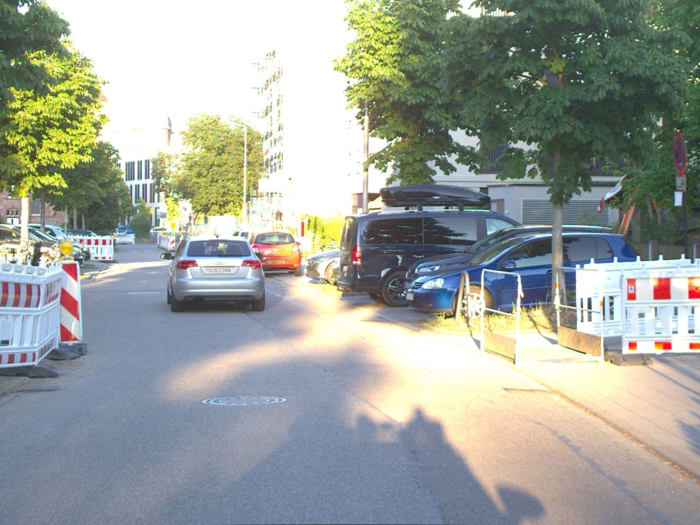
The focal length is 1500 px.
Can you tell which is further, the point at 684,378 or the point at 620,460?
the point at 684,378

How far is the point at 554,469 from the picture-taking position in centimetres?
1007

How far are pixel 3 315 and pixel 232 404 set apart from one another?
283 cm

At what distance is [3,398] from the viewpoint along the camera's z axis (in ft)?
46.5

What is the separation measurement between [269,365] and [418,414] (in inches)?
185

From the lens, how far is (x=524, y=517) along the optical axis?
27.2 feet

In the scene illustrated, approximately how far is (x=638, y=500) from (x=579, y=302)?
14875mm

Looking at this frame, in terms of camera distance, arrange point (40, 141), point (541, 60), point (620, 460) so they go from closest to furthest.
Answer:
point (620, 460), point (541, 60), point (40, 141)

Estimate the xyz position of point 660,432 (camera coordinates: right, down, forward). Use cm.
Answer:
(249, 136, 1206)

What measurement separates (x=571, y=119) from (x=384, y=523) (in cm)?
1557

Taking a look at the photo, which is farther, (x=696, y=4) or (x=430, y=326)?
(x=696, y=4)

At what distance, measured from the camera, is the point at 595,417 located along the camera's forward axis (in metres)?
13.3

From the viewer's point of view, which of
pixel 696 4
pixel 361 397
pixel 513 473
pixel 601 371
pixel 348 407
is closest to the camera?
pixel 513 473

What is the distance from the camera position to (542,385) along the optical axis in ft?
52.4

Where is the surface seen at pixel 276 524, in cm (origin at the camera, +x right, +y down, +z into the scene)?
(-39, 138, 797)

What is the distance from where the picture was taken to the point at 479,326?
2311 centimetres

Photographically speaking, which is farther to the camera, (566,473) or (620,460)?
(620,460)

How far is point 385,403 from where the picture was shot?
45.1 feet

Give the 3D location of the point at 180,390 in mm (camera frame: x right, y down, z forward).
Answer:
(-1675, 1257, 14820)

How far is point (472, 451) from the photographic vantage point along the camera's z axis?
10.8m

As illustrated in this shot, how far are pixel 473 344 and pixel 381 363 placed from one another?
10.8 feet

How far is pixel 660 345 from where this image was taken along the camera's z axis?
57.7ft

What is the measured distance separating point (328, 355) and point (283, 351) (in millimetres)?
645
